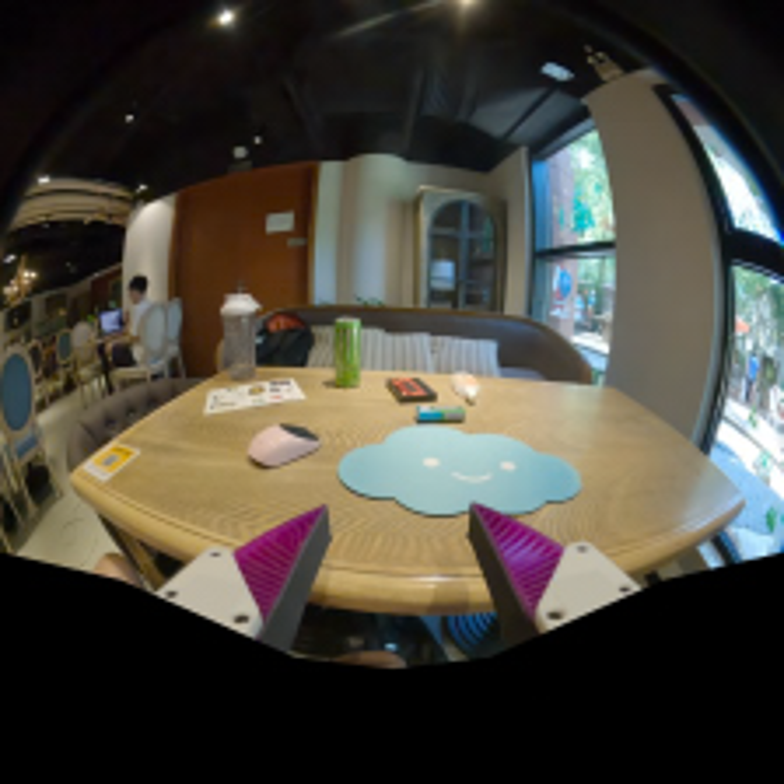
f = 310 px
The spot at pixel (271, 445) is 2.5 cm above the work surface.
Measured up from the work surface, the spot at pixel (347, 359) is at 6.4 cm.
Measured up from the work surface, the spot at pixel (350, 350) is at 8.5 cm.
